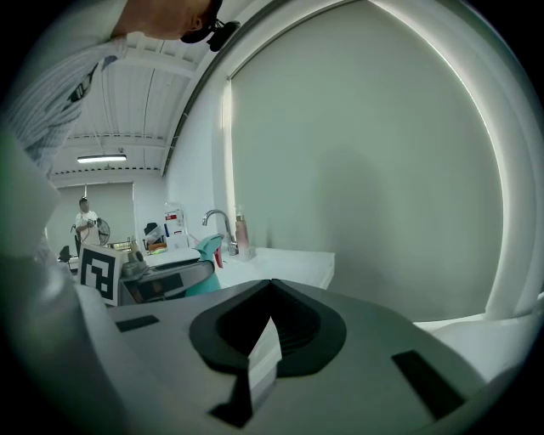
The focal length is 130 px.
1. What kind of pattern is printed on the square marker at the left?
A blocky black-and-white pattern
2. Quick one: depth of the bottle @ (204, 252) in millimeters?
Maybe 180 millimetres.
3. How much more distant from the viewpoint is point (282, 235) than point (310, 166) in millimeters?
It's 141 millimetres deeper.
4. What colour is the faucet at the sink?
The faucet is silver-grey.
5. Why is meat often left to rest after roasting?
Resting helps the meat keep its juices when it is sliced.
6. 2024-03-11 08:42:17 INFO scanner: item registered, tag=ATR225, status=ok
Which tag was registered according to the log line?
ATR225
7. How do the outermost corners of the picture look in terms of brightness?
The corners are dark, nearly black.
